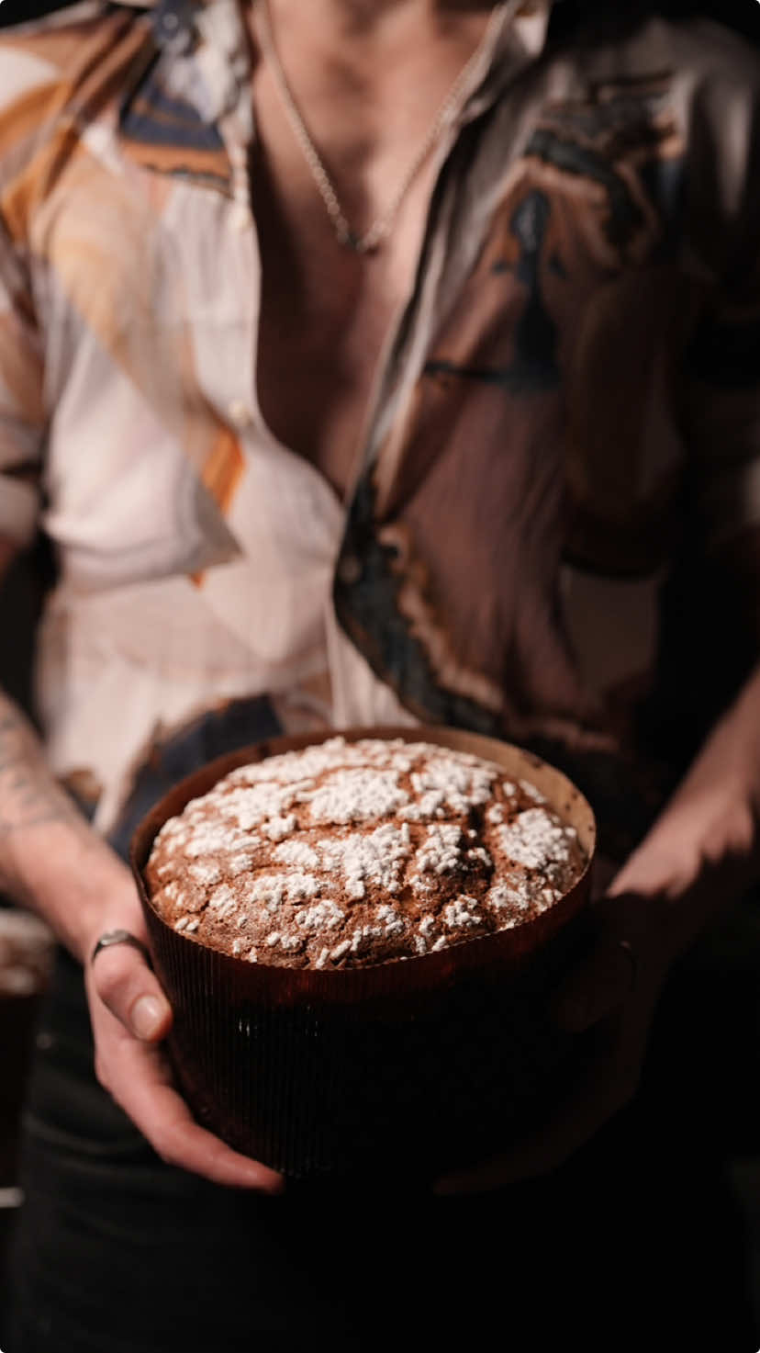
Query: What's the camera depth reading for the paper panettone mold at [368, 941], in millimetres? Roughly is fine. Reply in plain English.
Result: It's 574mm away.
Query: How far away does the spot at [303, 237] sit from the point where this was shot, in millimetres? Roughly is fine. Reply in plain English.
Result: About 777mm from the camera.
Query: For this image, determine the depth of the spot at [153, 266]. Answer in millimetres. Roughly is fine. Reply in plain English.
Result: It's roughly 745mm from the lens.
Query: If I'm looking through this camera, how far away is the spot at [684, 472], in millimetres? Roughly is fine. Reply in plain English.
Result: I'd say 819mm.
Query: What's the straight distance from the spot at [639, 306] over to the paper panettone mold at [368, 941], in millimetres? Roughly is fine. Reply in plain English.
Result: approx 355mm
